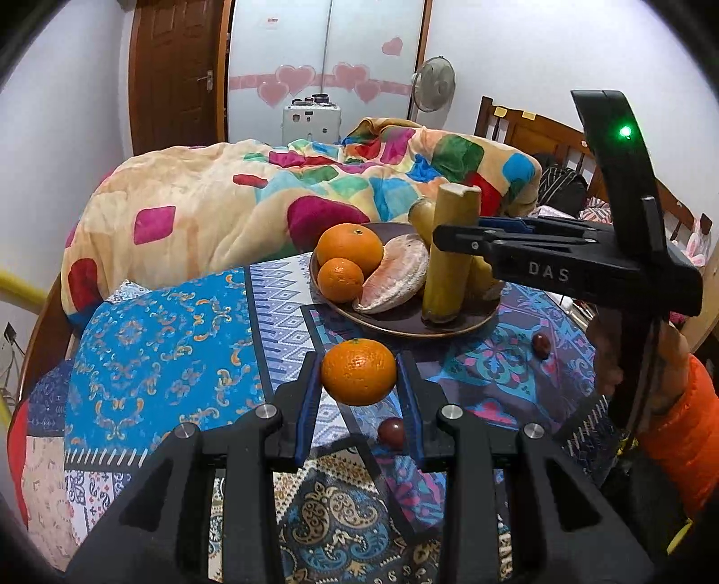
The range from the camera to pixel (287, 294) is 25.5 centimeters.
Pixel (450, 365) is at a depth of 20.5 centimeters.
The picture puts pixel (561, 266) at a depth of 9.7 centimeters.
